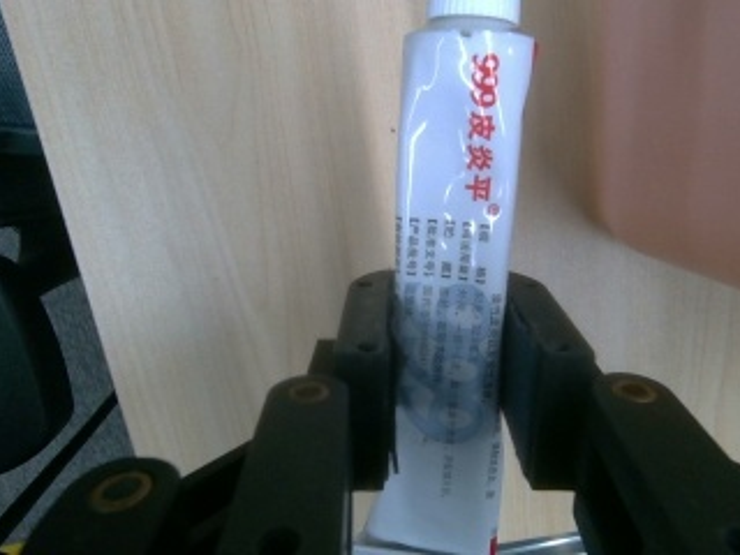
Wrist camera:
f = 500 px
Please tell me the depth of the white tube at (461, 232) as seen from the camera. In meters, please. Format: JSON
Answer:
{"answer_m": 0.071}
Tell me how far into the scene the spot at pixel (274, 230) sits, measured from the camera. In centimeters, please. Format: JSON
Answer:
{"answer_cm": 18.9}
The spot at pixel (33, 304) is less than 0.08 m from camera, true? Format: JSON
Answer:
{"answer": false}
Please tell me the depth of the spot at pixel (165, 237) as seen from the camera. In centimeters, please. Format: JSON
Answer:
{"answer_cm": 18.9}
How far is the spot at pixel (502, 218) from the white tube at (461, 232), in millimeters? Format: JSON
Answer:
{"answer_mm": 6}
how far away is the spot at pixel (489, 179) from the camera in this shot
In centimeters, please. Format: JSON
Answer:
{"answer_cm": 6.9}
